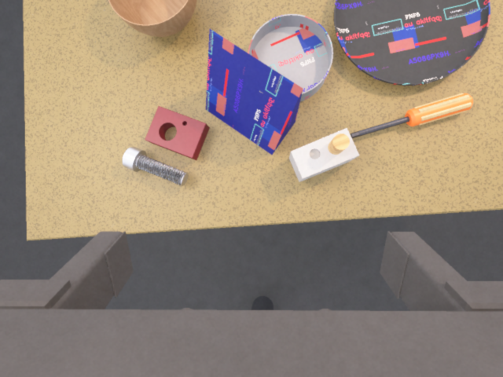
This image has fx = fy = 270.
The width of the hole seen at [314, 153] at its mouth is 1.3 cm.
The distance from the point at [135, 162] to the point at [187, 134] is 7.7 cm.
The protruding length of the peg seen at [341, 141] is 2.8 cm.
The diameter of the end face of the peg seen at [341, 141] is 1.8 cm.
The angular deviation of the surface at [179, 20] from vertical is 9°.
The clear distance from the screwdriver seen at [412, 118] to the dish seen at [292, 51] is 7.2 cm.
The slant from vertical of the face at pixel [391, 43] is 90°.
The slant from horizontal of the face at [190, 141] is 0°.
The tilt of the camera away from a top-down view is 6°.
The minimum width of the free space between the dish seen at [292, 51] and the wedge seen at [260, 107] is 0.6 cm.
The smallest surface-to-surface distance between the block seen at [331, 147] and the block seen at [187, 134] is 11.7 cm.
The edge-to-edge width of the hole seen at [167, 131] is 2.5 cm.
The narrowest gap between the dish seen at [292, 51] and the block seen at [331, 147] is 6.5 cm.
